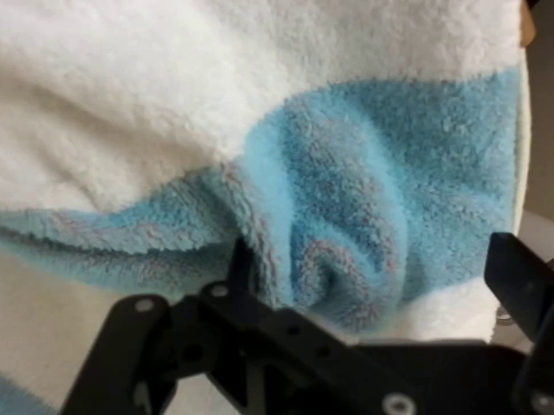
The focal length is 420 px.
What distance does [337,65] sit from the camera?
0.486 ft

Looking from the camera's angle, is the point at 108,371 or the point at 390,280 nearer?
the point at 108,371

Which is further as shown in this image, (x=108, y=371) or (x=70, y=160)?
(x=70, y=160)

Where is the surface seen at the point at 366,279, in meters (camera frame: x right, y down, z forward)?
(0.032, 0.026, 0.150)

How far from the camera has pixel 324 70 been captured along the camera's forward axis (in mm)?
149

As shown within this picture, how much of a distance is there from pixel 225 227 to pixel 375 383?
8.3 centimetres

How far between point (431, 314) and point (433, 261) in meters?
0.02

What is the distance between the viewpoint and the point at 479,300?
0.549 ft

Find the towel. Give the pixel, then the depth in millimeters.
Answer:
[340,150], 147 millimeters

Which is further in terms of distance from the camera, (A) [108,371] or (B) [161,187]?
(B) [161,187]

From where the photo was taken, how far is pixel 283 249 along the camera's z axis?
14.3 centimetres

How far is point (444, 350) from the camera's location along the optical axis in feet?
0.30

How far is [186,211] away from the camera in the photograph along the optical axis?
0.14 m

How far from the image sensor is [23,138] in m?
0.14

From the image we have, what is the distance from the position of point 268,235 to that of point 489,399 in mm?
79

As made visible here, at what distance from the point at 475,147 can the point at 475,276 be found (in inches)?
2.02

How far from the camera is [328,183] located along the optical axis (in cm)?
14.9

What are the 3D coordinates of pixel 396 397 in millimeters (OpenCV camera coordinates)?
(20, 32, 69)
